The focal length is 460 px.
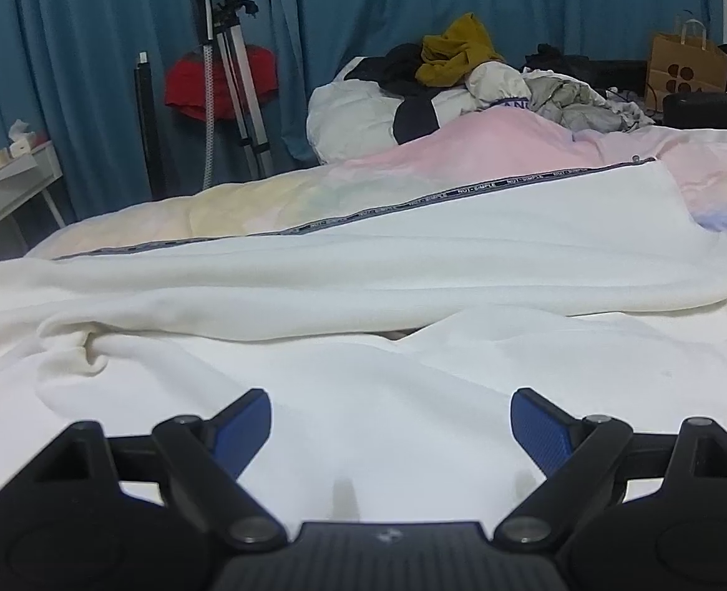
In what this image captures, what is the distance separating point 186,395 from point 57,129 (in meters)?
1.922

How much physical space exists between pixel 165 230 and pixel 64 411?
0.336 metres

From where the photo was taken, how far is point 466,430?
233 mm

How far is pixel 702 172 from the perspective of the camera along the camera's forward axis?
1.508ft

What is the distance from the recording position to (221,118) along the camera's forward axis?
147.5 centimetres

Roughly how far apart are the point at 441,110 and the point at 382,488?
3.457ft

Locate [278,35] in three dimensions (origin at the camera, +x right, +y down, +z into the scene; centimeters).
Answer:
(-30.6, -89.1, 141.4)

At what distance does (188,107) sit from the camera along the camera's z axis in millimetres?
1479

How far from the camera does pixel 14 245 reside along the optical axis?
1736mm

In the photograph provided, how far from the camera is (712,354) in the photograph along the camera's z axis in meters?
0.252

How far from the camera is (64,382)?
32.1 cm

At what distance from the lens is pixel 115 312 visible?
0.345 m

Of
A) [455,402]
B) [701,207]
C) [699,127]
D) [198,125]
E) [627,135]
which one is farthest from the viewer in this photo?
[198,125]

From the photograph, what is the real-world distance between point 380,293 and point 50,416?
28.4cm

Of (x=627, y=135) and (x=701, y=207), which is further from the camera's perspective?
(x=627, y=135)

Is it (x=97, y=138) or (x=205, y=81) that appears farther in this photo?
(x=97, y=138)

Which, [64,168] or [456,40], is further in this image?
[64,168]

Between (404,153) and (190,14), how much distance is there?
4.247 ft

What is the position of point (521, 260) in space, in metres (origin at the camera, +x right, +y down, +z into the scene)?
(0.129, -0.029, 0.368)

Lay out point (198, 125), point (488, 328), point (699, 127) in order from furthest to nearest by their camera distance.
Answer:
1. point (198, 125)
2. point (699, 127)
3. point (488, 328)

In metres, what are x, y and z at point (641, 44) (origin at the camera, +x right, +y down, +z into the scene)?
(1.073, -0.991, 1.399)

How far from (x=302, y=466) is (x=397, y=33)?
1553mm

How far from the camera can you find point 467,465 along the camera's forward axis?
0.216 metres
